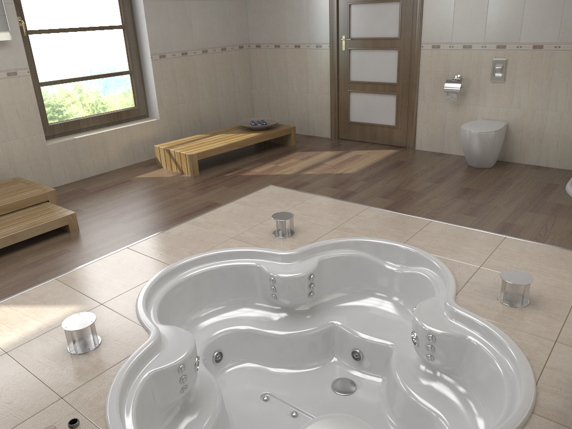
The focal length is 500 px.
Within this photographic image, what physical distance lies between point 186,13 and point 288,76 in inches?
53.8

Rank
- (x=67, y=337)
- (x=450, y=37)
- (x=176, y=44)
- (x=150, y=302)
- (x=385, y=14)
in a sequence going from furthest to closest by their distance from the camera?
1. (x=176, y=44)
2. (x=385, y=14)
3. (x=450, y=37)
4. (x=150, y=302)
5. (x=67, y=337)

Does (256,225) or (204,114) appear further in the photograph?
(204,114)

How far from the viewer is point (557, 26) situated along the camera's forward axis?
13.5 ft

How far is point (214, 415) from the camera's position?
242 cm

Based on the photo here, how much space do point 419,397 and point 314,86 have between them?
412 cm

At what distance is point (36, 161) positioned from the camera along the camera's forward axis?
4.42 m

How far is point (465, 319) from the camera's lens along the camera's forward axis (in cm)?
239

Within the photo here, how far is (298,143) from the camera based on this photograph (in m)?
5.74

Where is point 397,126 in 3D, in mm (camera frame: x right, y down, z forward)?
(1196, -944, 5317)

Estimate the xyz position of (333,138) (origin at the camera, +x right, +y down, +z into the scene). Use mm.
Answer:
(564, -893, 5846)

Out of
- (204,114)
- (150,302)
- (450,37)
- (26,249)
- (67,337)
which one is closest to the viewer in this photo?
(67,337)

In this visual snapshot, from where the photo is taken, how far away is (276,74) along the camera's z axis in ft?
20.0

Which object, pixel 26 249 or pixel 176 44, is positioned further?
pixel 176 44

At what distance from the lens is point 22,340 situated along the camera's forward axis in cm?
239

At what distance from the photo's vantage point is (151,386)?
2214 millimetres

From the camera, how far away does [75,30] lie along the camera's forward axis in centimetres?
463

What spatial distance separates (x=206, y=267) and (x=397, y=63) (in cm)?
319

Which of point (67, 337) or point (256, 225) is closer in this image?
point (67, 337)

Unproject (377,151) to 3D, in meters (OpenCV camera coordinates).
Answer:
(0.98, -0.67, 5.27)

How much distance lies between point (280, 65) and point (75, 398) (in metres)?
4.81

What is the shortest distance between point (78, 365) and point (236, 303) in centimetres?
119

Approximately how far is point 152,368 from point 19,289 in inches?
45.5
